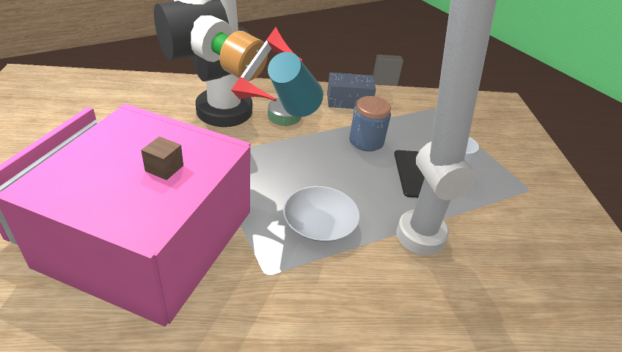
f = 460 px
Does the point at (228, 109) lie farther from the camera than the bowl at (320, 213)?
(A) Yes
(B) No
(A) Yes
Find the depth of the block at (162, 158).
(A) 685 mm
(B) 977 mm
(A) 685 mm
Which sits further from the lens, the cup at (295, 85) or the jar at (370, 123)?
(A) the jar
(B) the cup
(A) the jar
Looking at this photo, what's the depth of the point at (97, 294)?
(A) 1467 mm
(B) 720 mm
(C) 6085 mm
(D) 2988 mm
(B) 720 mm
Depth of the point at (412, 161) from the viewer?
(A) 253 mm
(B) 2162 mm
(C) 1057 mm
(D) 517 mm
(C) 1057 mm
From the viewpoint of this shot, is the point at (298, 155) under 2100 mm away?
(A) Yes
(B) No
(A) Yes
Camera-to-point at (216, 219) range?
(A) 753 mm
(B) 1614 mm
(A) 753 mm
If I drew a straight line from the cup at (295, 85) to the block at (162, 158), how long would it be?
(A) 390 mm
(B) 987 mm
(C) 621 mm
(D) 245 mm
(D) 245 mm
